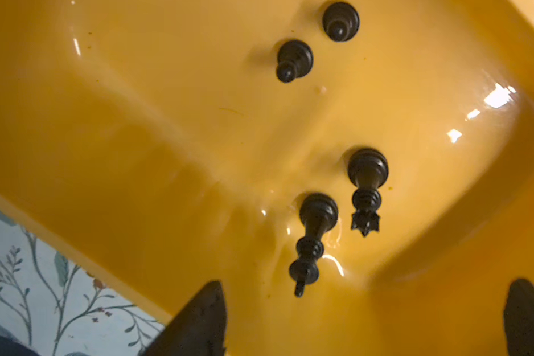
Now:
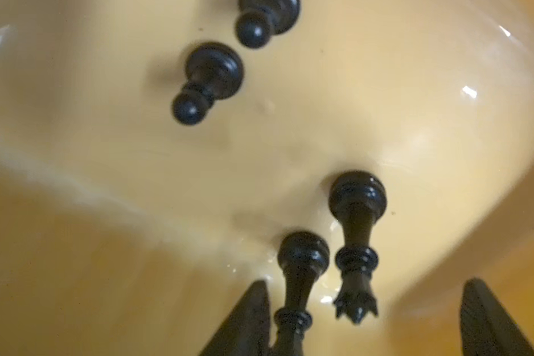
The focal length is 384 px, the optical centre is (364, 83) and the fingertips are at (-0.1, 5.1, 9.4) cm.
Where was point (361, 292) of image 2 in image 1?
[370, 212]
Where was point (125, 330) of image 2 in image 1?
[193, 229]
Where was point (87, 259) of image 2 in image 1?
[173, 176]
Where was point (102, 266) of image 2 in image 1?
[180, 184]
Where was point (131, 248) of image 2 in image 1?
[200, 178]
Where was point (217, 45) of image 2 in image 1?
[301, 42]
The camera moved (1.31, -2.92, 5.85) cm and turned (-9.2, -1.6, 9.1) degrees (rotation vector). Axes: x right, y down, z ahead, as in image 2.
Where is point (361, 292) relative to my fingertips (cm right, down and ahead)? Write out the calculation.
Match in image 1: (370, 212)
Lens distortion: small
With the camera's turn undone = (370, 212) rotated by (9.2, 1.6, -9.1) degrees = (395, 143)
Parallax in y = 143 − 292 = -149 px
Pixels from centre = 143 − 83 = 60 px
Depth = (focal length × move down − pixels from centre × move ahead) ÷ parallax = (384 × (-2.92) − 60 × 5.85) ÷ (-149) = (-1121.28 − 351) ÷ (-149) = -1472.28 ÷ (-149) = 9.9 cm
Right of the camera ≈ -0.1 cm
Down from the camera ≈ 5.0 cm
Offset = (right, down, depth) − fingertips = (-0.1, 5.0, 9.9) − (-0.1, 5.1, 9.4) = (0.0, -0.1, 0.5) cm
Would closing now pinch that exact spot? yes
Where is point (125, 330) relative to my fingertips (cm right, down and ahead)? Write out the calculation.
Match in image 1: (193, 229)
Lens distortion: small
With the camera's turn undone = (193, 229) rotated by (9.2, 1.6, -9.1) degrees = (233, 183)
Parallax in y = 183 − 330 = -147 px
Pixels from centre = 183 − 83 = 100 px
Depth = (focal length × move down − pixels from centre × move ahead) ÷ parallax = (384 × (-2.92) − 100 × 5.85) ÷ (-147) = (-1121.28 − 585) ÷ (-147) = -1706.28 ÷ (-147) = 11.6 cm
Right of the camera ≈ -7.3 cm
Down from the camera ≈ 7.0 cm
Offset = (right, down, depth) − fingertips = (-7.3, 7.0, 11.6) − (-0.1, 5.1, 9.4) = (-7.2, 1.9, 2.2) cm
Would closing now pinch that exact spot? no
